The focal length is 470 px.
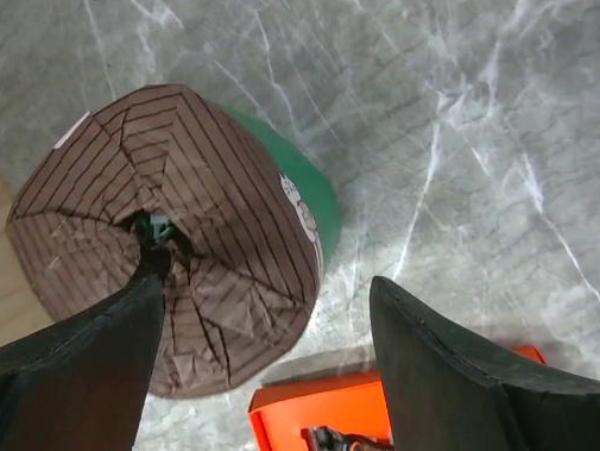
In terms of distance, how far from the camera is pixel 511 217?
0.817 feet

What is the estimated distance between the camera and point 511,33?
22.5cm

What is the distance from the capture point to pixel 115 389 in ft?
0.35

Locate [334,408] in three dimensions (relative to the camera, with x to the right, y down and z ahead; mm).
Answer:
(21, 111, 282)

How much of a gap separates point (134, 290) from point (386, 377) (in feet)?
0.23

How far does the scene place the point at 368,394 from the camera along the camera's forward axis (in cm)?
27.7

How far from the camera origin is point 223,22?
0.24 m

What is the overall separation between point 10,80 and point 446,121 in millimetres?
251

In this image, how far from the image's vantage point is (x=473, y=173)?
24.6 centimetres

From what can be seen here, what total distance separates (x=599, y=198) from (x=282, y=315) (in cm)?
18.2

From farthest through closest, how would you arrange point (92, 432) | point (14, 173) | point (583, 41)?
point (14, 173) → point (583, 41) → point (92, 432)

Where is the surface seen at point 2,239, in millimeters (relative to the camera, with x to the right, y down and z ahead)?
(-181, 9, 275)

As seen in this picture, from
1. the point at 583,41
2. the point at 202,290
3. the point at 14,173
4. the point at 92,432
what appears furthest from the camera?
the point at 14,173

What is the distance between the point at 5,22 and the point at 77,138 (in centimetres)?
16.5

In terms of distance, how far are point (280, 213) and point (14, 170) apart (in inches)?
8.68

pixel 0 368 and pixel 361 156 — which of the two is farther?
pixel 361 156

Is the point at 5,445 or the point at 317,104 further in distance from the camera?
the point at 317,104

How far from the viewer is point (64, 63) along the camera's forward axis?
0.26 meters

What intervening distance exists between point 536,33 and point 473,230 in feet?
0.33

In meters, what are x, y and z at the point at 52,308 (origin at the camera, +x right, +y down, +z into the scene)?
(-0.093, 0.031, 0.170)

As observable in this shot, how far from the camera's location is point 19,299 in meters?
0.27

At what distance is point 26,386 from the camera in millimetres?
70

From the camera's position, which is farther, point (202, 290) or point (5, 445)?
point (202, 290)
